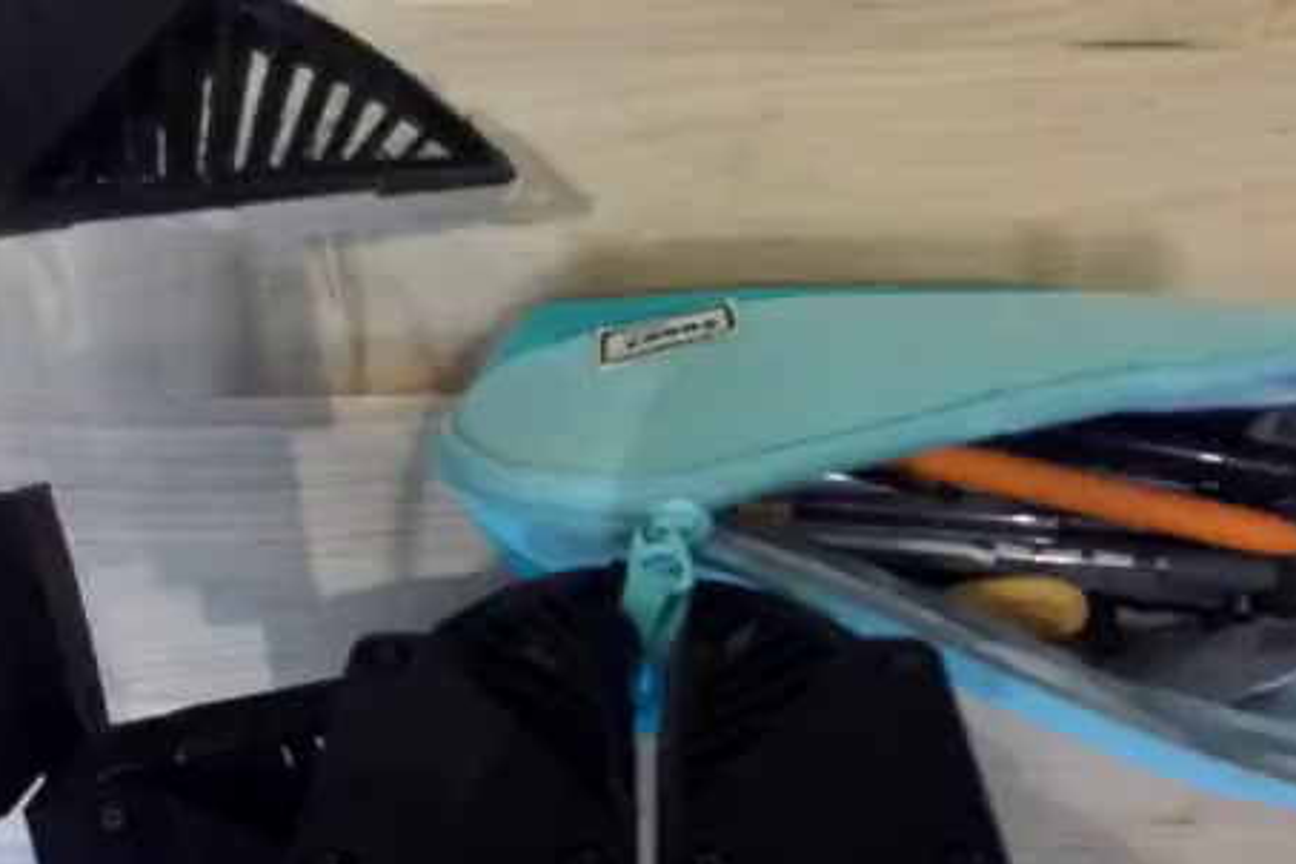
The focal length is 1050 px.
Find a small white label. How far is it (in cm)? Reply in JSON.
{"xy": [659, 341], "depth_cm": 22.1}
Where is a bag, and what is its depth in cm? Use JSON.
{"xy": [911, 387], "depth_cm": 20.1}
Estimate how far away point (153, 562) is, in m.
0.306
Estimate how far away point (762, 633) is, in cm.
16.8
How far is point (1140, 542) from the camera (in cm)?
25.4
